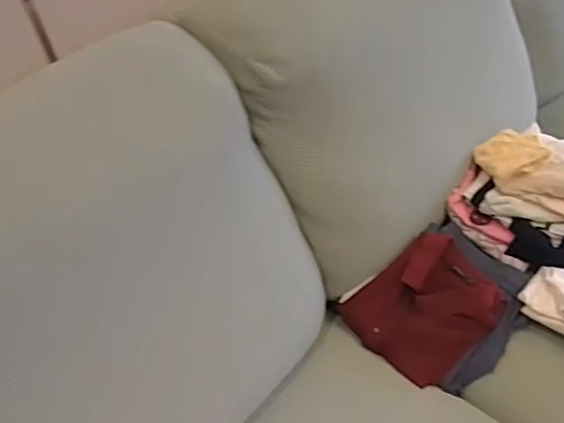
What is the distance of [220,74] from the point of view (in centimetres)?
92.9

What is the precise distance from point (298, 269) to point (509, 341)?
0.39m

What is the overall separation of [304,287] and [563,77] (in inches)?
38.74

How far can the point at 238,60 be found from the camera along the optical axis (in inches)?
35.03

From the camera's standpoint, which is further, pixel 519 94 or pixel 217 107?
pixel 519 94

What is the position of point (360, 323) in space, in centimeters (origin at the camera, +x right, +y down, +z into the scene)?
(14.4, 20.6, 102.4)

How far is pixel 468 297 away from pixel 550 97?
795 mm

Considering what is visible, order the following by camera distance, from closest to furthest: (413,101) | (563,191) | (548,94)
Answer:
(563,191) < (413,101) < (548,94)

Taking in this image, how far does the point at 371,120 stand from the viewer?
1.30m

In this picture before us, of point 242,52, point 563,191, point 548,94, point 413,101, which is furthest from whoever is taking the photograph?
point 548,94

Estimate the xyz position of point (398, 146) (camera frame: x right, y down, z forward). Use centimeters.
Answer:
(27.3, -15.1, 129.9)

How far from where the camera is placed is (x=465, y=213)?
3.596 ft

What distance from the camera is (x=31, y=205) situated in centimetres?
90.2

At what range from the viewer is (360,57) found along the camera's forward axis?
1280 millimetres

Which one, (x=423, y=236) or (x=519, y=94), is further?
(x=519, y=94)

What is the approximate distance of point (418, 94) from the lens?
1.27 m

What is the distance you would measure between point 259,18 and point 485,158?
0.54 meters

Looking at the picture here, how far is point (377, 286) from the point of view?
1039mm

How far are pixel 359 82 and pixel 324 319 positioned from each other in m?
0.56

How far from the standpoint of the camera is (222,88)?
0.92 meters

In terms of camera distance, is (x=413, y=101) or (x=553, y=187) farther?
(x=413, y=101)

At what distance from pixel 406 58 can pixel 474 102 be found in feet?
0.62

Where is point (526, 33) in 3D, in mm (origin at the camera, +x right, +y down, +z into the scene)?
(614, -446, 1394)
